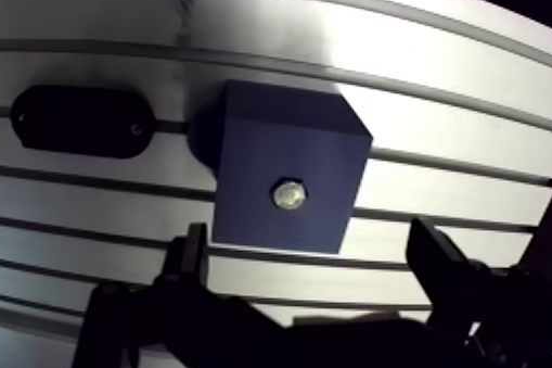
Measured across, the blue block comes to 73 millimetres.
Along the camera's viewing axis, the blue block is 201 millimetres out.
